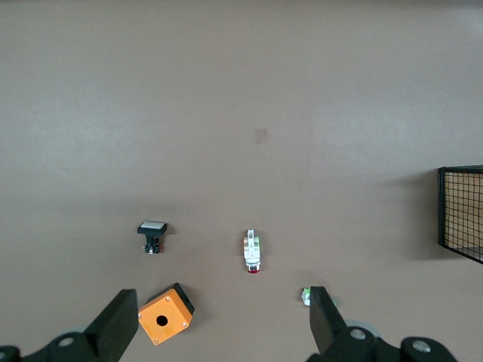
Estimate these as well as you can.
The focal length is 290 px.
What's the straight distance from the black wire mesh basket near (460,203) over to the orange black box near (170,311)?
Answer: About 58.1 cm.
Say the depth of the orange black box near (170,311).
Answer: Estimated at 54.4 cm.
